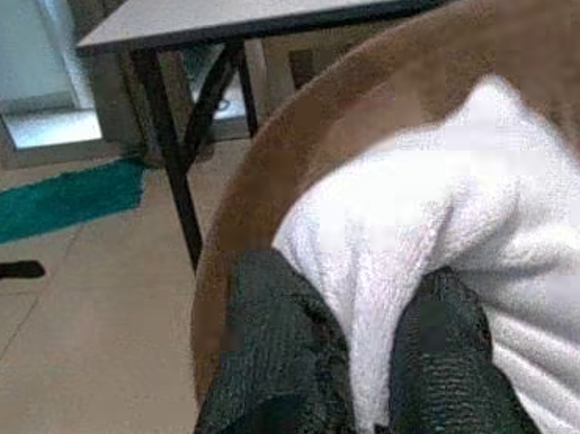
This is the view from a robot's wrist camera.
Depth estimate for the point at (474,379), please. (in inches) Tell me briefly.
Looks like 2.5 inches.
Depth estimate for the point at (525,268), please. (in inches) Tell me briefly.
Looks like 4.0 inches.
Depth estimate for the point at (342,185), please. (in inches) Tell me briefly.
Looks like 3.6 inches.
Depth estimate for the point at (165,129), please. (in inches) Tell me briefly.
Looks like 35.2 inches.
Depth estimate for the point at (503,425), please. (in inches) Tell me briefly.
Looks like 2.4 inches.
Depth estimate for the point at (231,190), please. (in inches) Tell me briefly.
Looks like 21.9 inches.
